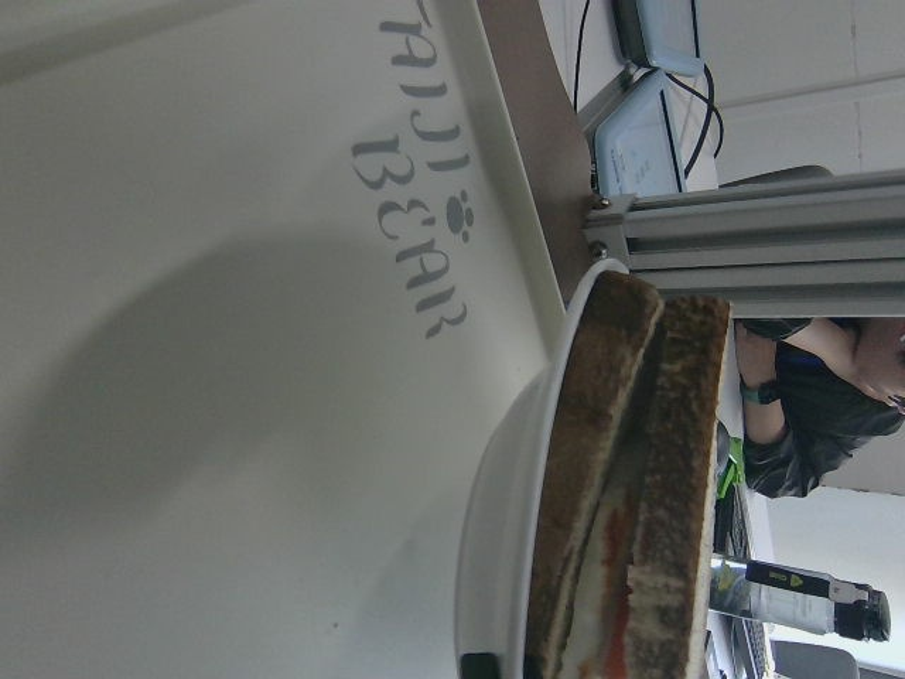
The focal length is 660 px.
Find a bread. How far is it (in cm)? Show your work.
Location: (637, 460)
Opposite edges: (546, 473), (711, 487)
Span in the image = √((711 − 546)² + (487 − 473)²) = 166 px
Physical span ≈ 3.3 cm
Distance = focal length × physical span / span in the image = 660 × 3.3 / 166 = 13.1 cm
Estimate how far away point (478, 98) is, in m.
0.270
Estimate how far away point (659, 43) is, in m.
0.712
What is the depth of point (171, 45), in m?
0.164
